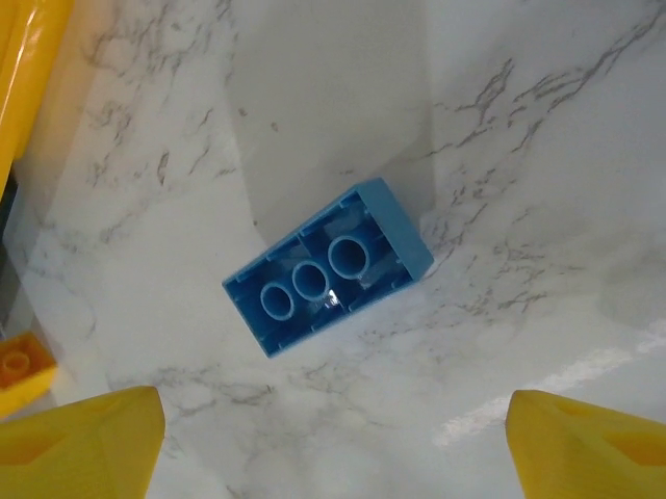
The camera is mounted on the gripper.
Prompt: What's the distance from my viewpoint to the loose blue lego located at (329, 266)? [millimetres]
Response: Around 125 millimetres.

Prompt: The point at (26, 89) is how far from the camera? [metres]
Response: Around 0.157 metres.

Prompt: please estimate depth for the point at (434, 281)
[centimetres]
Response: Around 13.3 centimetres.

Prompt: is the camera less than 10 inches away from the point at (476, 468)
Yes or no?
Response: Yes.

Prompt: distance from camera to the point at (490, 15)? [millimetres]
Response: Around 106 millimetres.

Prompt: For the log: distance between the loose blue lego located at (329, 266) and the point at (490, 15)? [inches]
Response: Around 3.2 inches.

